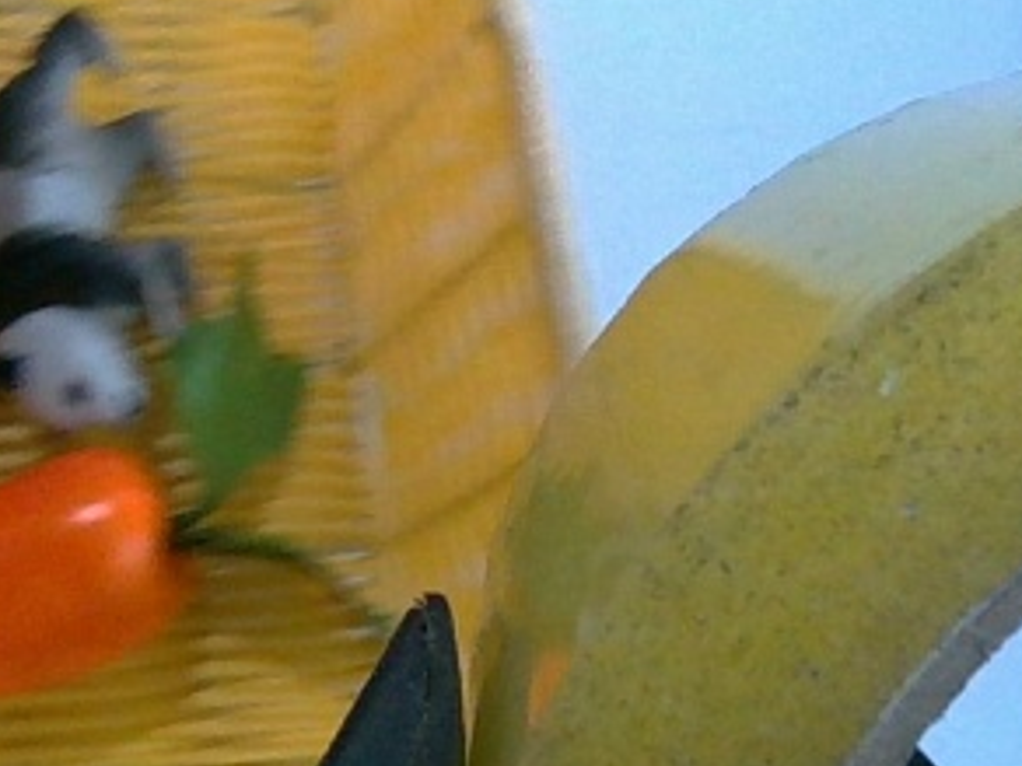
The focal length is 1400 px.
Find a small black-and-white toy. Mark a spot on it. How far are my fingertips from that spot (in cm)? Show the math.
Where the fingertips would meet: pixel (580, 649), depth ~ 10.2 cm
Small black-and-white toy: pixel (43, 176), depth ~ 27.5 cm
Forward = object depth - fingertip depth = 27.5 - 10.2 = 17.3 cm
Right of the fingertips ~ -9.0 cm
Down from the fingertips ~ -5.7 cm
Straight-line distance = sqrt(forward**2 + right**2 + down**2) = sqrt(17.3**2 + (-9.0)**2 + (-5.7)**2) = 20.3 cm
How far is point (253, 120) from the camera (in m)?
0.32
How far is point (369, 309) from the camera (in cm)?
31.0
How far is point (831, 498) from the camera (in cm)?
6.5
